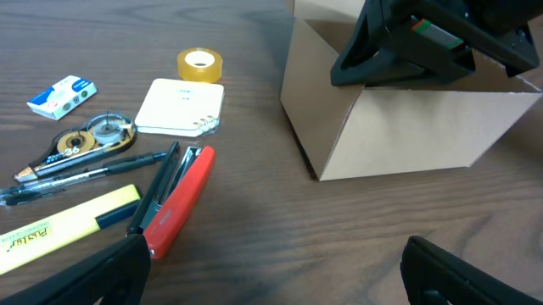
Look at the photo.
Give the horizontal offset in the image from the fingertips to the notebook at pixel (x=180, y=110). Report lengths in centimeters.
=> left: 9.7 cm
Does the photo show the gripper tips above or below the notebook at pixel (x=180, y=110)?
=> below
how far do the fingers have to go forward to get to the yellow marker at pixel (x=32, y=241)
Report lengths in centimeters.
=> approximately 6.9 cm
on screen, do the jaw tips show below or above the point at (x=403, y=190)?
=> below
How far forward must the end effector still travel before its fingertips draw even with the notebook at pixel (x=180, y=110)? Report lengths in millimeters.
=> approximately 207 mm
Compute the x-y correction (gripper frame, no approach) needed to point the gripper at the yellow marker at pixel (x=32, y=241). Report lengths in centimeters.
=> left: 16.3 cm, then down: 6.4 cm
